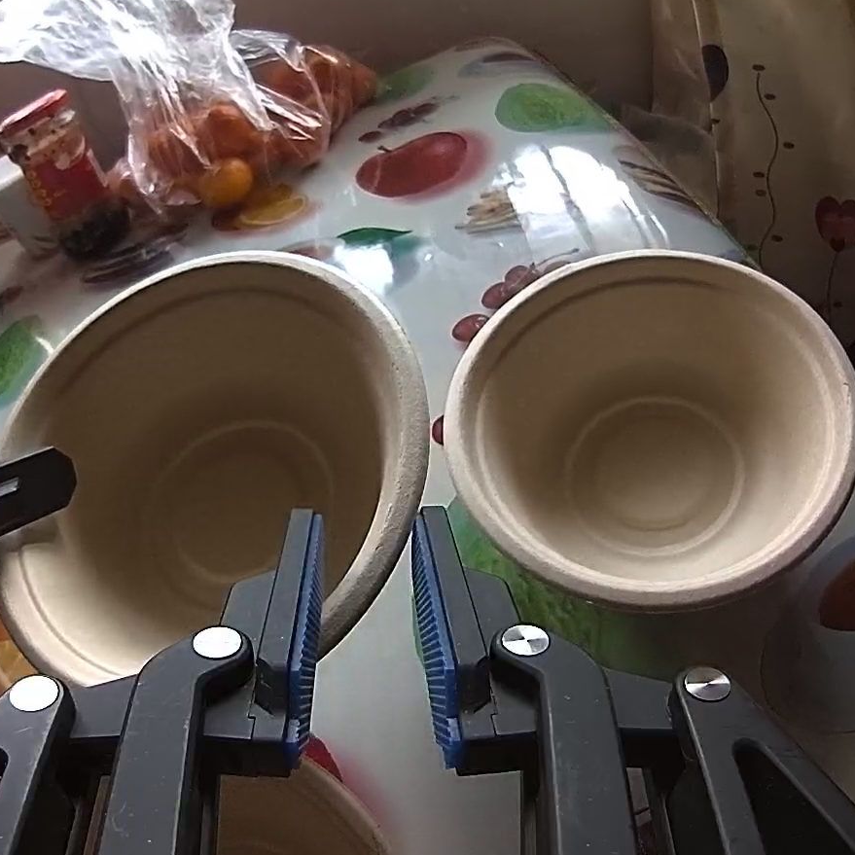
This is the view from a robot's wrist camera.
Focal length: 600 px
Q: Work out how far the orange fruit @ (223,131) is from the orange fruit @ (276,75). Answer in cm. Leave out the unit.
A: 7.0
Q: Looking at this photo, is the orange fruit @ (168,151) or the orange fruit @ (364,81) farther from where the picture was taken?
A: orange fruit @ (364,81)
